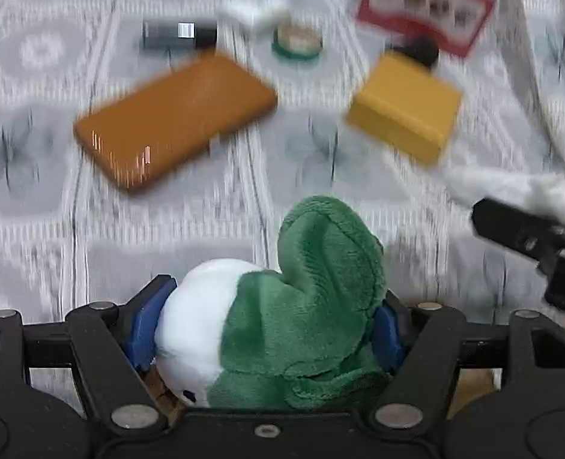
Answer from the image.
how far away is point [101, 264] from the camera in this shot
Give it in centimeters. Estimated at 25.6 cm.
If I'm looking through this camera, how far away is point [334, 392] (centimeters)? It's 10.8 cm away.
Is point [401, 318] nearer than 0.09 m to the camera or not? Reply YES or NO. NO.
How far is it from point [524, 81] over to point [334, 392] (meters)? approx 0.477 m
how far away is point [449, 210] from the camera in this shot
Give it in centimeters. That's 32.9 cm.
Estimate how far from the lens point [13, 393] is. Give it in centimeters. Its depth is about 6.1 cm.
